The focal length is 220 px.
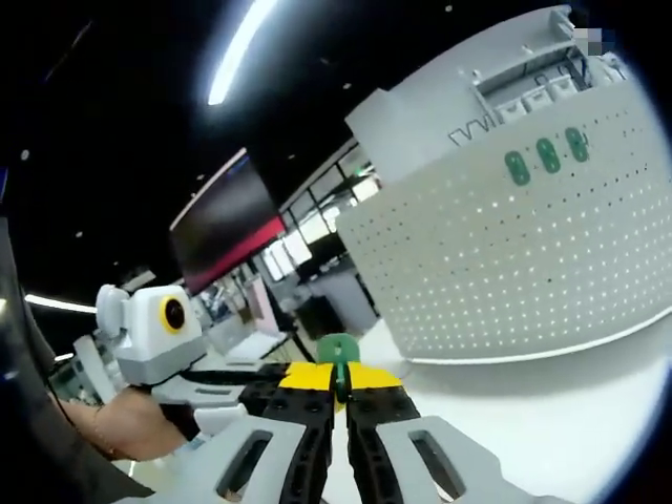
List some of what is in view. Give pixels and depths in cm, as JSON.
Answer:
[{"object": "pegboard", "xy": [525, 263], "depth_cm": 23.2}]

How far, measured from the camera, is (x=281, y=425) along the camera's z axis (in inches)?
2.06

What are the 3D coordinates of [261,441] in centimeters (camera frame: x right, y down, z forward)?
(-2.4, 5.6, 4.8)

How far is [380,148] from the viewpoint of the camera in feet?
8.72

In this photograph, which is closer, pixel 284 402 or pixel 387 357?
pixel 284 402

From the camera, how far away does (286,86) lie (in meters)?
1.82

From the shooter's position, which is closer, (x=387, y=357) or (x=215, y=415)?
(x=215, y=415)

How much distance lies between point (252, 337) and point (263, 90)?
2302 mm

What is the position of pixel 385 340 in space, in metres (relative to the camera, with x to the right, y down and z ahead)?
(0.137, 0.244, 0.629)

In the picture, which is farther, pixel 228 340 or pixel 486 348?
pixel 228 340

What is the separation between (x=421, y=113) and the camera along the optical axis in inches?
86.15

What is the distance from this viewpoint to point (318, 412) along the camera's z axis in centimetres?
6.3

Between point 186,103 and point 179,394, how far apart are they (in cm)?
234.4

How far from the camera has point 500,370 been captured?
289mm

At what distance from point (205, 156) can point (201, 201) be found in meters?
2.19

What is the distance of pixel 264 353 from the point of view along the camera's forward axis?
70.7 cm

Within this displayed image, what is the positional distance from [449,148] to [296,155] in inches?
96.57

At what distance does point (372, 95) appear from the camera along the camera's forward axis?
2.40 metres
